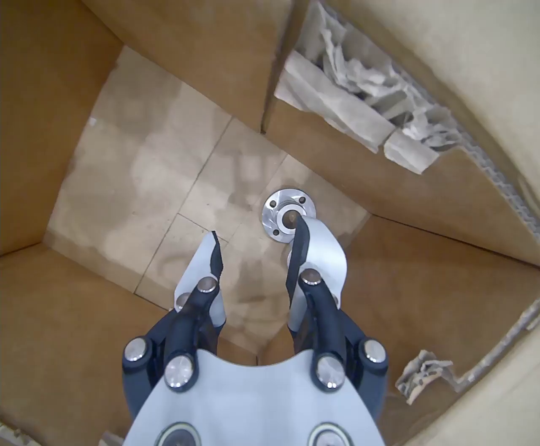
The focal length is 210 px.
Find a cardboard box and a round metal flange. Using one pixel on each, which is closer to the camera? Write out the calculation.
Cardboard box: at (63, 295), depth ≈ 18.5 cm
Round metal flange: at (277, 210), depth ≈ 21.6 cm
Depths: 18.5 < 21.6
Closer to the camera: cardboard box
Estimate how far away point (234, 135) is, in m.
0.200
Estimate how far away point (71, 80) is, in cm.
14.2
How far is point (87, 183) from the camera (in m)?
0.204
